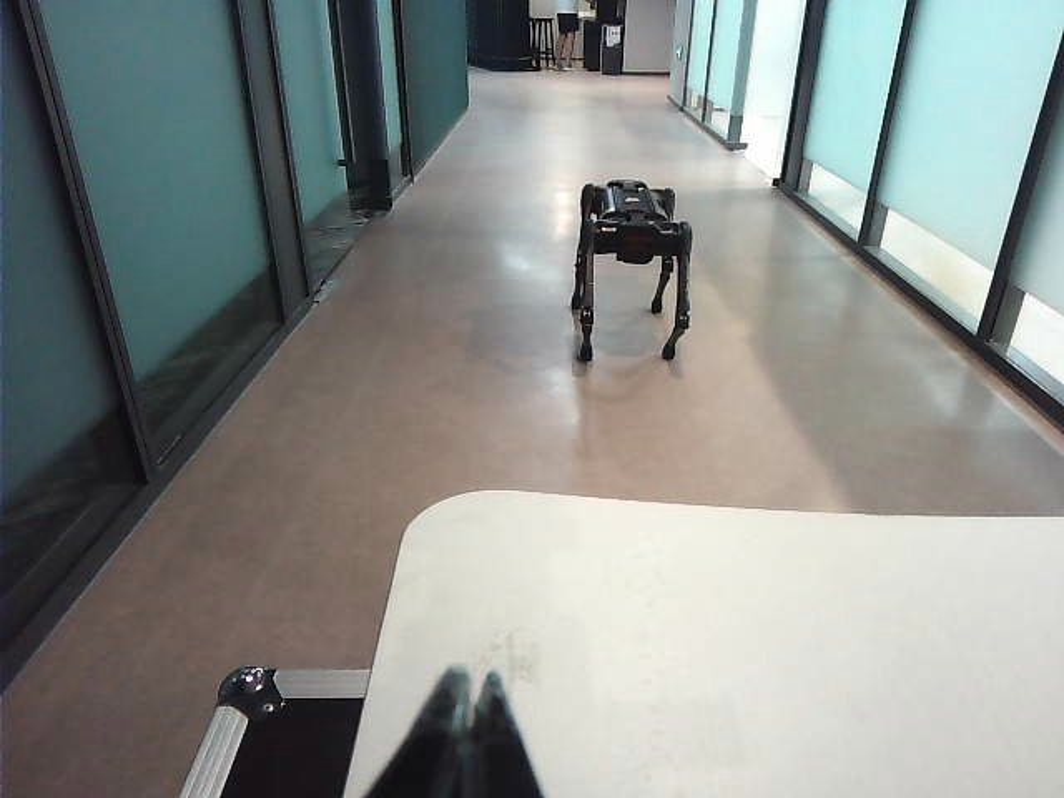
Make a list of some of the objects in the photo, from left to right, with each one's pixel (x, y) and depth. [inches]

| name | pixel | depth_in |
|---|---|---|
| black stool | [542, 42] | 301.1 |
| black quadruped robot | [632, 221] | 88.1 |

